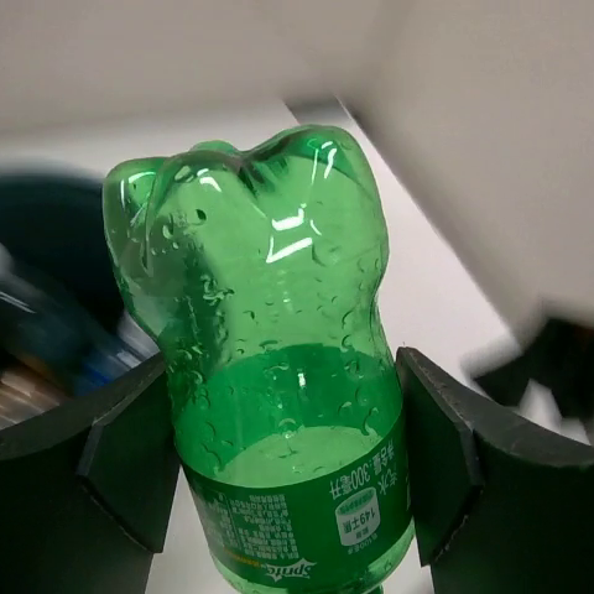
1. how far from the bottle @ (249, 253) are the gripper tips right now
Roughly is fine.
The bottle @ (249, 253) is 6cm away.
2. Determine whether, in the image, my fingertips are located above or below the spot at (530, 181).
In the image, the fingertips are below the spot at (530, 181).
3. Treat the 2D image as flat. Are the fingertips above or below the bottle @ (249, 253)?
In the 2D image, the fingertips are below the bottle @ (249, 253).
